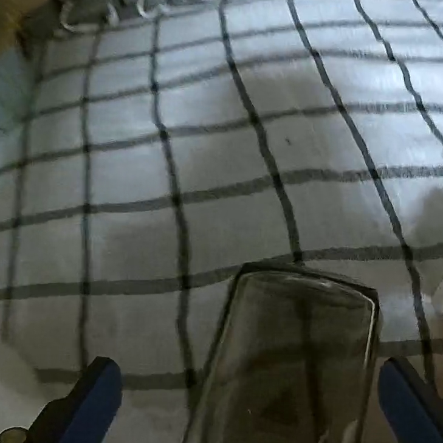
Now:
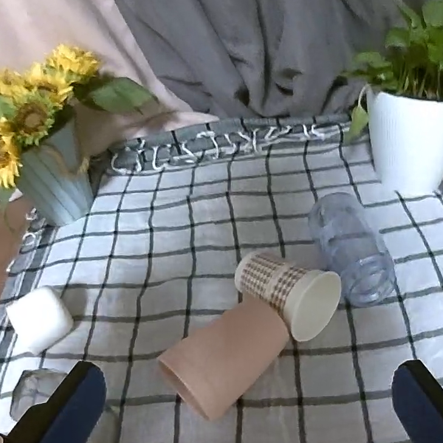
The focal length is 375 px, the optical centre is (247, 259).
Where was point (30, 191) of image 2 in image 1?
out of view
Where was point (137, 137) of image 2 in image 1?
out of view
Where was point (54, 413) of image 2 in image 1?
on the gripper
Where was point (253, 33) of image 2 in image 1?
out of view
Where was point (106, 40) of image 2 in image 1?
out of view
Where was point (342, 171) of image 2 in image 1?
out of view
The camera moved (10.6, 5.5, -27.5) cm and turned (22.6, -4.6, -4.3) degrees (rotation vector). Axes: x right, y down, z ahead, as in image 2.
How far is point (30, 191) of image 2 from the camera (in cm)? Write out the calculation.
Match in image 1: out of view, so can't triangulate
Depth ≈ 51.2 cm
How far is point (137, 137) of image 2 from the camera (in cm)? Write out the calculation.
Match in image 1: out of view, so can't triangulate
Depth ≈ 64.7 cm
